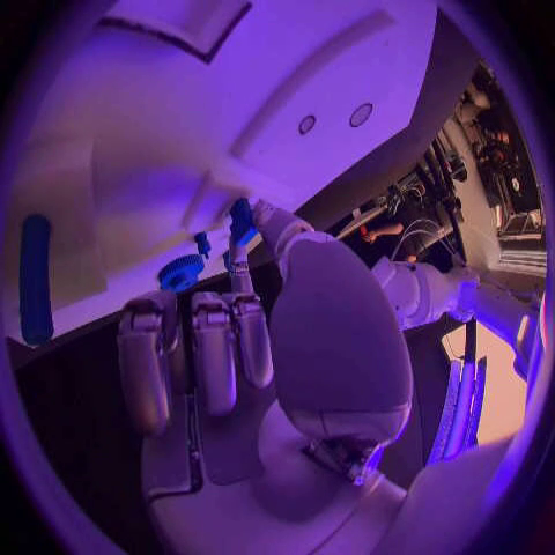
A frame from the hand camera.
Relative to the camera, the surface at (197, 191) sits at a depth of 0.094 m.
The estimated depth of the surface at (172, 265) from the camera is 0.157 m.
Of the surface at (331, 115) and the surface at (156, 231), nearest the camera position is the surface at (331, 115).
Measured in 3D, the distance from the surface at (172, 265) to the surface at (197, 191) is 0.096 m.
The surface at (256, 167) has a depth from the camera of 0.096 m.
